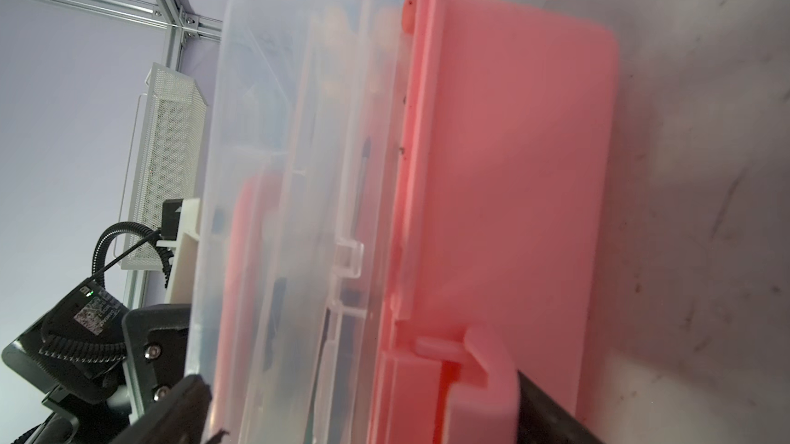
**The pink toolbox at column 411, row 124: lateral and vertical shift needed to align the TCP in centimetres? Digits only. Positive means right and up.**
[1.8, 6.9]

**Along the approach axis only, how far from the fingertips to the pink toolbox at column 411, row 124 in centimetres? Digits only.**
3.1

